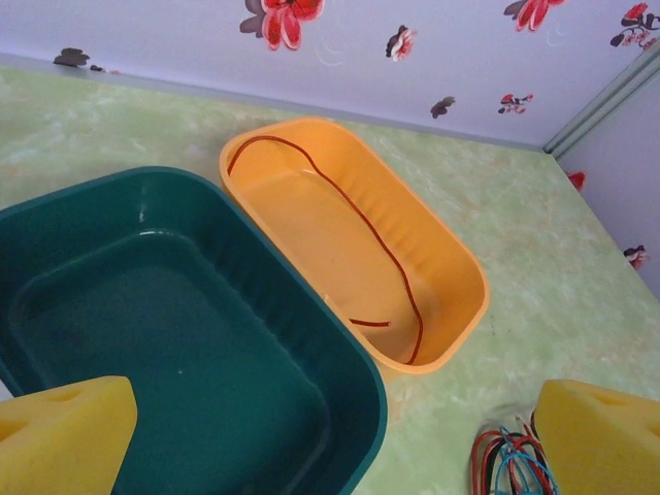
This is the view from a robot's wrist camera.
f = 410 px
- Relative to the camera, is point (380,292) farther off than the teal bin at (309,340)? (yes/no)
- yes
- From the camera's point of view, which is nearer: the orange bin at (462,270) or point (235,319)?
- point (235,319)
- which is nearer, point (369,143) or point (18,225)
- point (18,225)
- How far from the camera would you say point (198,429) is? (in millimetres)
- 260 mm
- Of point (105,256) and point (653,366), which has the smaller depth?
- point (105,256)
